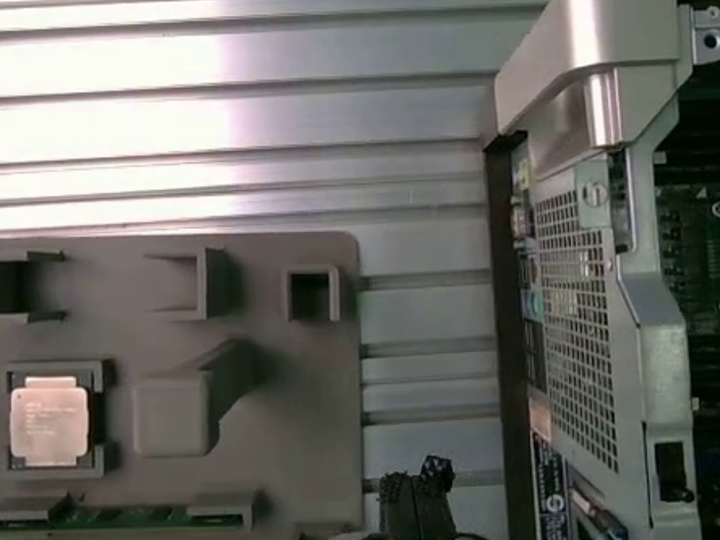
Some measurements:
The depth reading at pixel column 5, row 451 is 14.3 inches.
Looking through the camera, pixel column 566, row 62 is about 8.7 inches away.
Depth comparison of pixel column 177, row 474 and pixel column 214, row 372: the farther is pixel column 177, row 474.
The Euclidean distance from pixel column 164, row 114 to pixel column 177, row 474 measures 8.3 inches.
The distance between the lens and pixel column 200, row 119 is 15.0 inches.
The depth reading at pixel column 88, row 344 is 14.8 inches.
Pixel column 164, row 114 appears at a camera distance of 15.0 inches.
